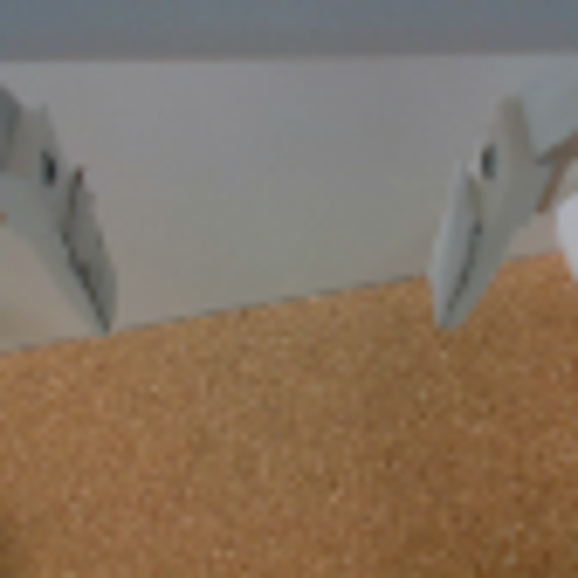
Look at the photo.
Q: What's the range from the camera to the spot at pixel (306,547) in millimeters?
A: Depth: 395 millimetres.
Q: Estimate the distance that separates the spot at pixel (416,244) and the spot at pixel (512,547). Measure in millimeters.
A: Roughly 199 millimetres in a straight line.
Q: Please report the distance between the lens and the spot at pixel (106,512). Measure in millimeters.
A: It's about 428 millimetres away.
Q: Please tell me the depth of the spot at pixel (333,189) as seen from the camera. Measure in millimeters.
A: The camera is 457 millimetres from the spot at pixel (333,189).
Q: What's the range from the camera to the spot at pixel (230,168) in millimeters?
A: 444 millimetres from the camera.
Q: Depth difference? the spot at pixel (113,230) vs. the spot at pixel (512,547). Measure in millimeters.
A: About 93 millimetres.
Q: is the camera less than 260 millimetres away from the spot at pixel (416,244)
A: No.
